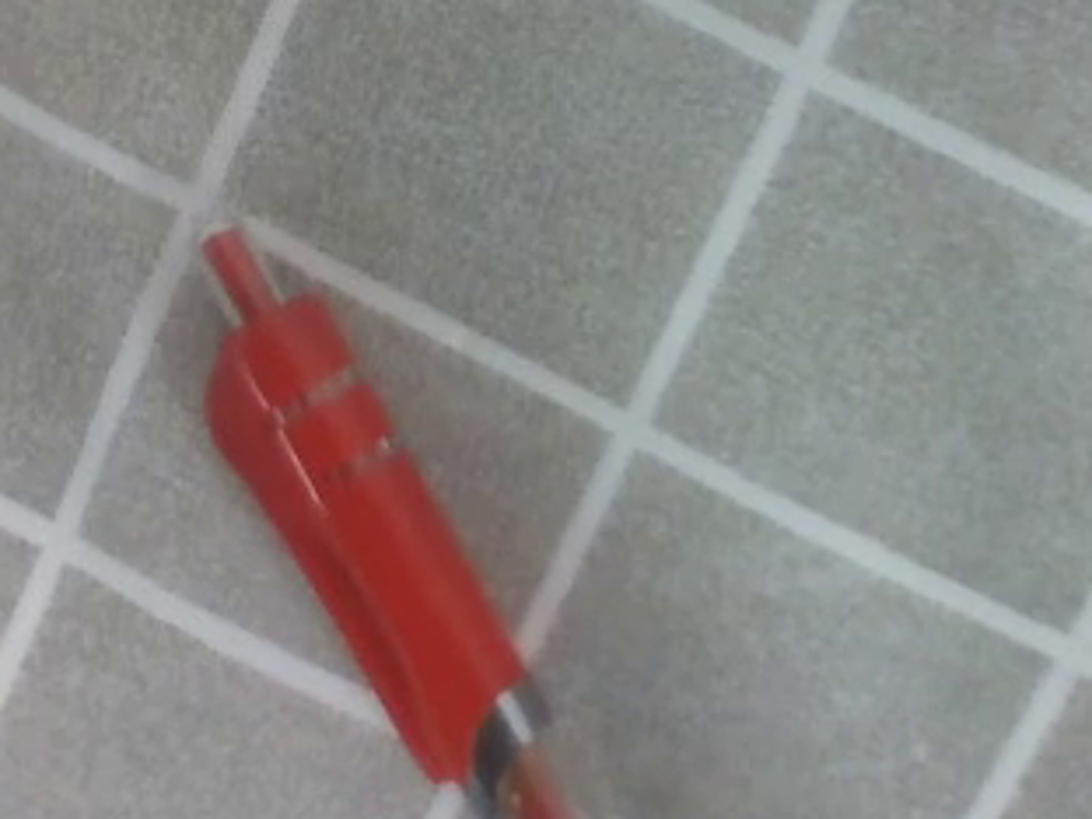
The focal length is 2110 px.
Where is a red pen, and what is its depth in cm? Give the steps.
Location: (299, 425)
Opposite edges: (435, 780), (547, 716)
Size in pixels = √((547 - 435)² + (780 - 716)²) = 129 px
Real size ≈ 1.3 cm
Distance from the camera = focal length × real size / size in pixels = 2110 × 1.3 / 129 = 21.3 cm
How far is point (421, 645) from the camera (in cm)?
20.9
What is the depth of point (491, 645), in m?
0.211
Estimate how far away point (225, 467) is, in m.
0.217
